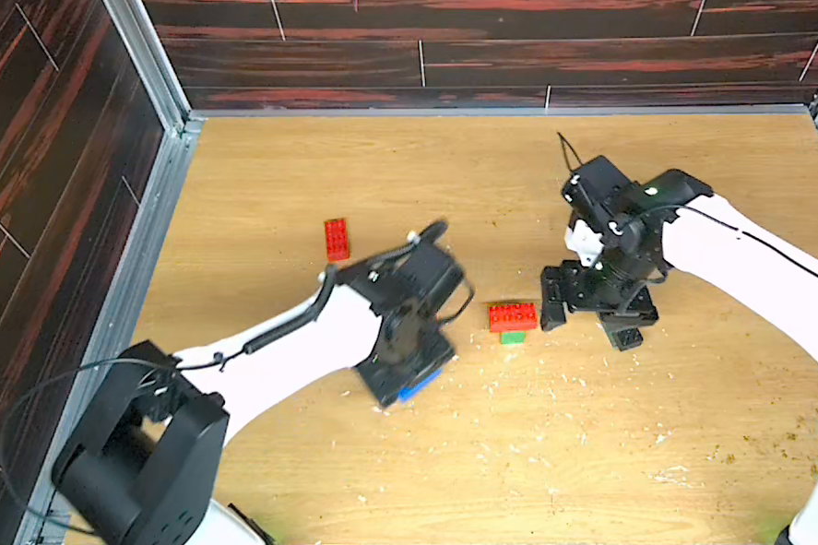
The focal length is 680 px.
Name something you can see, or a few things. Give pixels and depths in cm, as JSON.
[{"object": "red long lego brick", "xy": [510, 316], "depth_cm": 90.6}, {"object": "blue long lego brick", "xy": [407, 393], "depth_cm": 85.1}]
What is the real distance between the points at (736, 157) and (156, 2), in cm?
99.0
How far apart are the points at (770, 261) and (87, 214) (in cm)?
91.3
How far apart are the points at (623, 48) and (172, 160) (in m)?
0.814
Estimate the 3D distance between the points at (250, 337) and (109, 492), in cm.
13.2
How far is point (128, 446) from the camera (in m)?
0.470
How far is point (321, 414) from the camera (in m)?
0.901
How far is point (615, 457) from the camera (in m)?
0.854
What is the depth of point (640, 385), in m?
0.909
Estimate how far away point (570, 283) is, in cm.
76.1
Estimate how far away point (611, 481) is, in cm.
83.6
